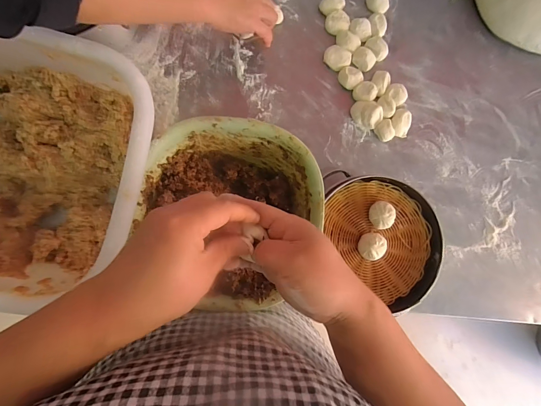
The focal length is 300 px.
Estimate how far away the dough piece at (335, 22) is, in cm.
50.3
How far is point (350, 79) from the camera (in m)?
0.487
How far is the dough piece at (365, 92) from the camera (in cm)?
49.5
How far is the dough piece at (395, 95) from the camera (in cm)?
50.5
